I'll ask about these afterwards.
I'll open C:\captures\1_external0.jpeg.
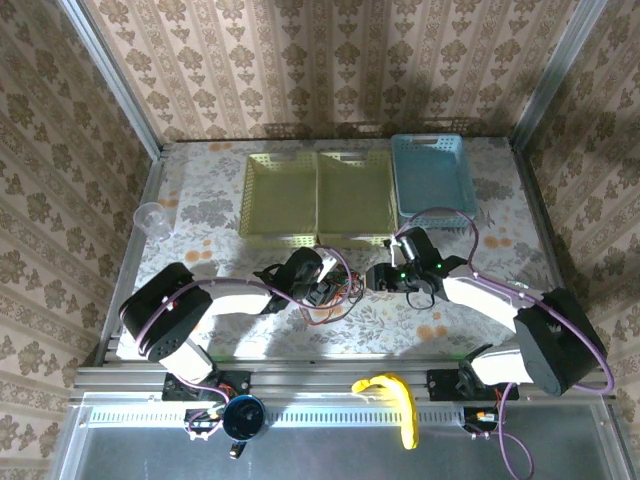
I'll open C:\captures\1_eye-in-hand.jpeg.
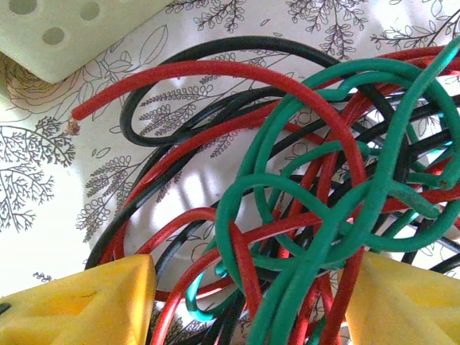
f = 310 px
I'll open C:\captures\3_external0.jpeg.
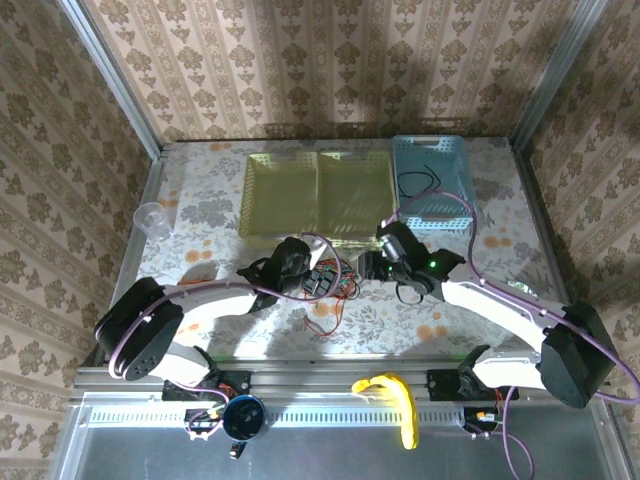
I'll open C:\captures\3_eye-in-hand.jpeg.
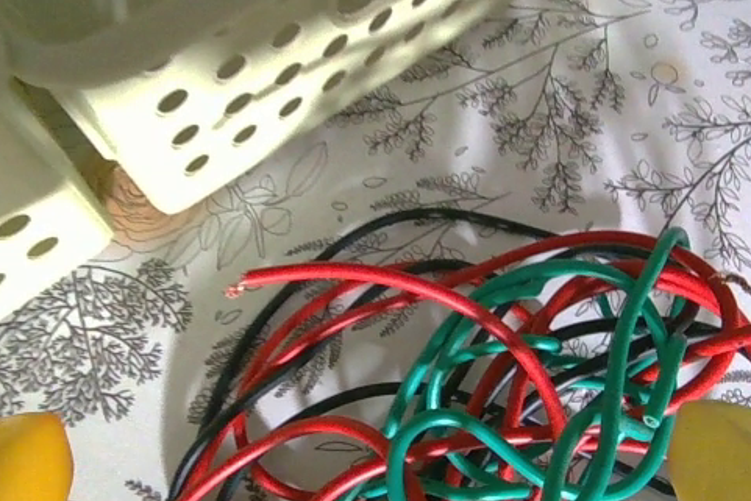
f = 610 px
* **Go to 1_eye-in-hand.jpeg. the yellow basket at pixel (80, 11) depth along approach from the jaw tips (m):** 0.04
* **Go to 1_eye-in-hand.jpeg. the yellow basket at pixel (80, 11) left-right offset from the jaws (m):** left by 0.06
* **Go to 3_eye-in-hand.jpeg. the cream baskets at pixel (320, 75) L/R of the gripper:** left
